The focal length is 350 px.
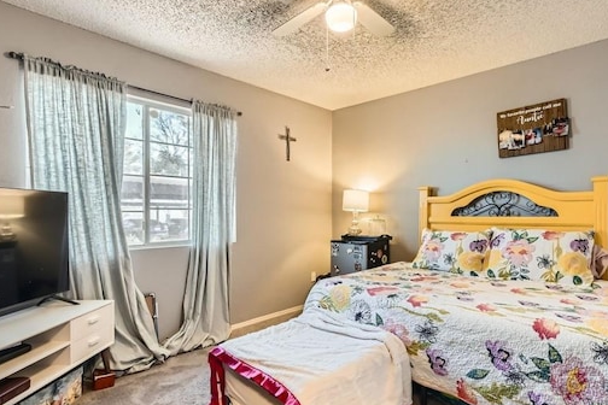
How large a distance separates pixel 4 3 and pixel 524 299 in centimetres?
388

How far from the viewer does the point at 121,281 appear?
2823mm

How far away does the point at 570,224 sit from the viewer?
2.72m

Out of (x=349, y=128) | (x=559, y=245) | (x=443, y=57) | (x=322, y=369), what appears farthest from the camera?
(x=349, y=128)

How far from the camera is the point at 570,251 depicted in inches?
95.3

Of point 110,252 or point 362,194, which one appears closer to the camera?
point 110,252

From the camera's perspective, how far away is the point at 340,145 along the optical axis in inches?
182

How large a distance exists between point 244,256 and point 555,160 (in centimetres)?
314

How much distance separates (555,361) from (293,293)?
3042mm

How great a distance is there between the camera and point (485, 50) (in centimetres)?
289

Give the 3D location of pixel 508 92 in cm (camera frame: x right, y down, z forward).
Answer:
(196, -105, 317)

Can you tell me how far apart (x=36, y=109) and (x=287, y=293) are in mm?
2886

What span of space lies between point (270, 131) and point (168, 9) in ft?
5.66

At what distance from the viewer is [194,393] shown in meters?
2.38

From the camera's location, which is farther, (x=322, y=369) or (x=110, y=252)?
(x=110, y=252)

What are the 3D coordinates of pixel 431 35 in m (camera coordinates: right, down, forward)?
(1.01, -1.32, 2.68)

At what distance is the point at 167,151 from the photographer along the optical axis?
10.9 ft

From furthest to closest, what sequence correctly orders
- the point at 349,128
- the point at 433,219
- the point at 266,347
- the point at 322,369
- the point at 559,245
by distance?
the point at 349,128
the point at 433,219
the point at 559,245
the point at 266,347
the point at 322,369

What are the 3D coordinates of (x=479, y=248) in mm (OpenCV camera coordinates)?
(1516, 401, 2847)

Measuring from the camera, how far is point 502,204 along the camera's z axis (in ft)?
10.4

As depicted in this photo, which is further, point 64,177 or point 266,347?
point 64,177

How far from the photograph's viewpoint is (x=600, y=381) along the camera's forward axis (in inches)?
54.6

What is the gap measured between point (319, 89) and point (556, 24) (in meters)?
2.28
